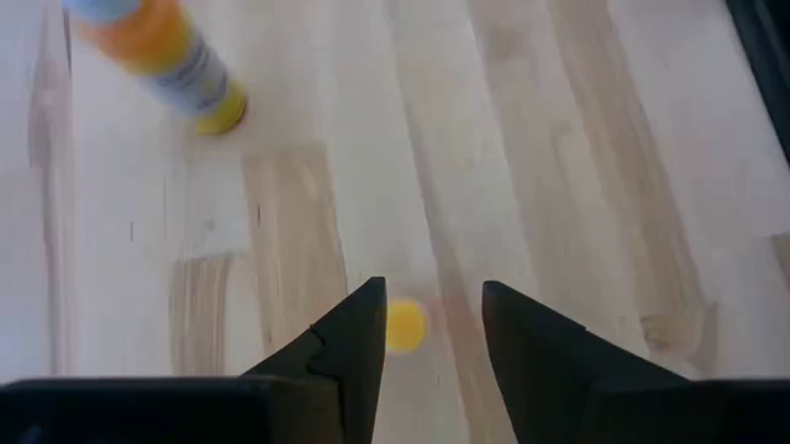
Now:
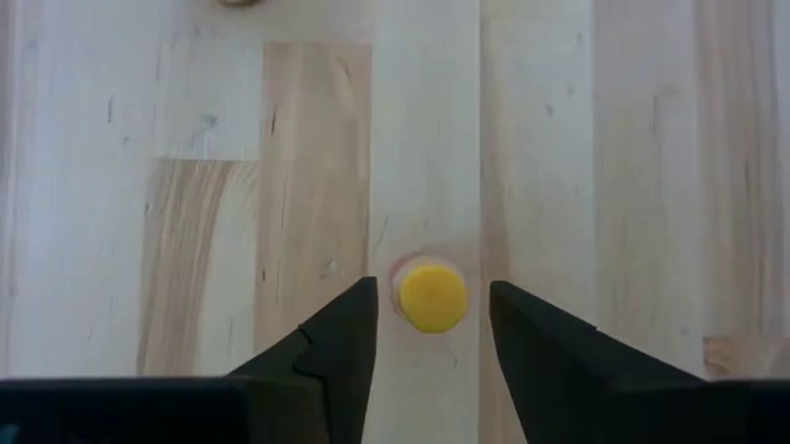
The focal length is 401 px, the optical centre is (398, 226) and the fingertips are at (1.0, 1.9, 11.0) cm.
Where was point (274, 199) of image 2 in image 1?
[268, 275]
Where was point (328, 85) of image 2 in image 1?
[296, 180]
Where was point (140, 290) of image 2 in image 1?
[172, 370]
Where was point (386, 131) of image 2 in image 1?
[347, 205]
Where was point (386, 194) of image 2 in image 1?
[357, 254]
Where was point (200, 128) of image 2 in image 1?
[203, 233]
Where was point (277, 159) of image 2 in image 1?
[265, 245]
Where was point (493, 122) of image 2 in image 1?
[429, 181]
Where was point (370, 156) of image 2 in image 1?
[338, 227]
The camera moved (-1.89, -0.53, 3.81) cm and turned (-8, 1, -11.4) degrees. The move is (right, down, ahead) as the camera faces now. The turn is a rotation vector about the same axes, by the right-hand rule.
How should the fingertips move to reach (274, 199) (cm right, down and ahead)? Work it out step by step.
In image 1: (268, 275)
Lens distortion: small
Without the rotation = (268, 275) rotated by (8, -1, 11.4) degrees = (259, 192)
Shift in x = 259 − 274 = -15 px
Pixels from centre = 259 − 398 = -139 px
Depth = (focal length × move right − pixels from centre × move ahead) / shift = (401 × (-1.89) − (-139) × 3.81) / (-15) = (-757.89 − (-529.59)) / (-15) = -228.3 / (-15) = 15.2 cm
Right of the camera = (x − centre x) × depth / focal length = (274 − 398) × 15.2 / 401 = -4.7 cm
Down from the camera = (y − centre y) × depth / focal length = (199 − 226) × 15.2 / 401 = -1.0 cm
Offset = (right, down, depth) − fingertips = (-4.7, -1.0, 15.2) − (1.0, 1.9, 11.0) = (-5.7, -2.9, 4.2) cm
Would closing now pinch that exact spot? no
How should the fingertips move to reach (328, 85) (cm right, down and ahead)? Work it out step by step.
In image 1: (296, 180)
Lens distortion: small
Without the rotation = (296, 180) rotated by (8, -1, 11.4) degrees = (303, 101)
Shift in x = 303 − 328 = -25 px
Pixels from centre = 303 − 398 = -95 px
Depth = (focal length × move right − pixels from centre × move ahead) / shift = (401 × (-1.89) − (-95) × 3.81) / (-25) = (-757.89 − (-361.95)) / (-25) = -395.94 / (-25) = 15.8 cm
Right of the camera = (x − centre x) × depth / focal length = (328 − 398) × 15.8 / 401 = -2.8 cm
Down from the camera = (y − centre y) × depth / focal length = (85 − 226) × 15.8 / 401 = -5.6 cm
Offset = (right, down, depth) − fingertips = (-2.8, -5.6, 15.8) − (1.0, 1.9, 11.0) = (-3.8, -7.5, 4.8) cm
Would closing now pinch that exact spot? no
